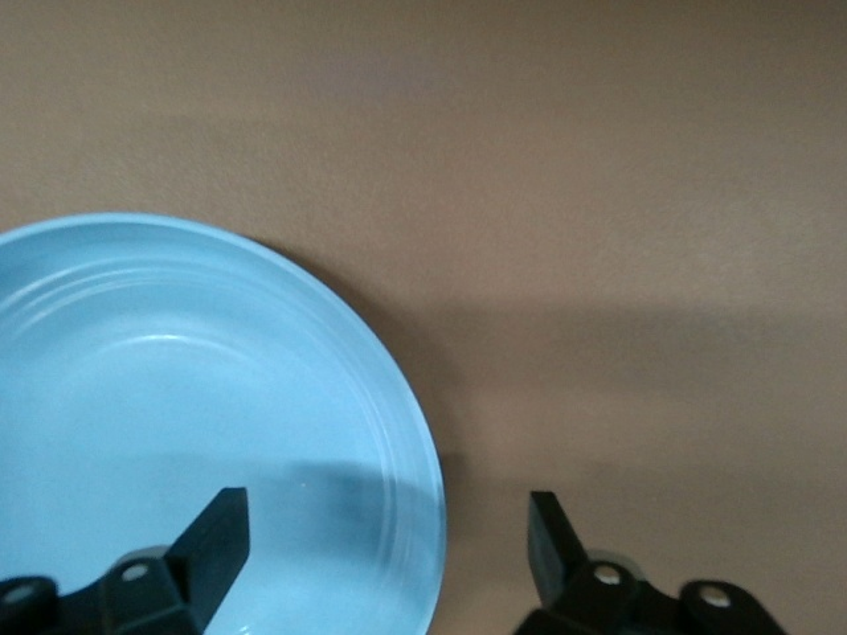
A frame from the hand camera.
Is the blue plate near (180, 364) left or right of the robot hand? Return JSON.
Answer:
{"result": "left"}
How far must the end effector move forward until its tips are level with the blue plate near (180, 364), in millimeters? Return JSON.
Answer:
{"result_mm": 18}
